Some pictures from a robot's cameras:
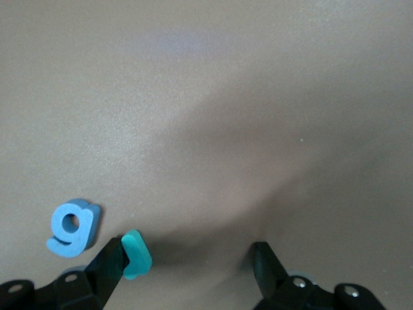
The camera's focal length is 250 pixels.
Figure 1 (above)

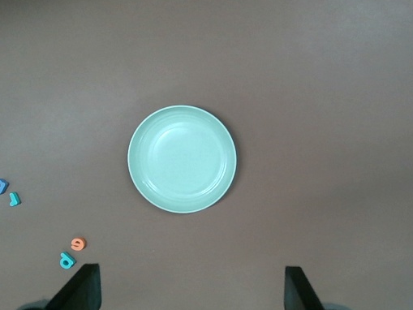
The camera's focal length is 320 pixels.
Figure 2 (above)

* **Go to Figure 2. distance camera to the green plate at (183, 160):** 597 mm
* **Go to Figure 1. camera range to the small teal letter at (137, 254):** 143 mm
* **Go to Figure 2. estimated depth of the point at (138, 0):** 574 mm
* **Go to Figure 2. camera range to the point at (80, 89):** 599 mm
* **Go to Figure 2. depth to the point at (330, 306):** 599 mm
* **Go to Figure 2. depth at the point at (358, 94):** 566 mm
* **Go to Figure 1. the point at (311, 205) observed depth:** 140 mm
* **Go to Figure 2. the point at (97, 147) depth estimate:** 610 mm
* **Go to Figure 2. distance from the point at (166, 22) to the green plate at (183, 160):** 254 mm
